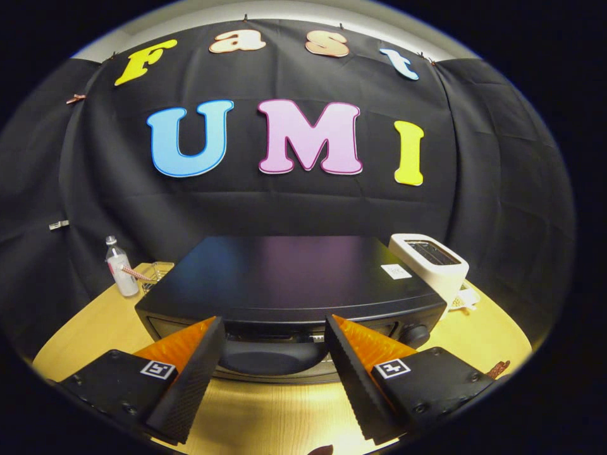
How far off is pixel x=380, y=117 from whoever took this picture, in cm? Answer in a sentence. The camera is separated from pixel x=380, y=117 by 64.3 cm.
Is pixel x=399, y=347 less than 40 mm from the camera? nope
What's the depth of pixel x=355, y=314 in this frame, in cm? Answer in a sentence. The camera is separated from pixel x=355, y=314 by 16.5 cm.
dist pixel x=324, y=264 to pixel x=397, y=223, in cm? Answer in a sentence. In the real scene, pixel x=324, y=264 and pixel x=397, y=223 are separated by 62.8 cm, point to point.
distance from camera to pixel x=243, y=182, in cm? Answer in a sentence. From the viewpoint of this photo, pixel x=243, y=182 is 63.5 cm away.
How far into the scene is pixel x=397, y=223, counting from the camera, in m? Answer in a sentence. Relative to the camera, pixel x=397, y=223 sits at a depth of 0.771 m.
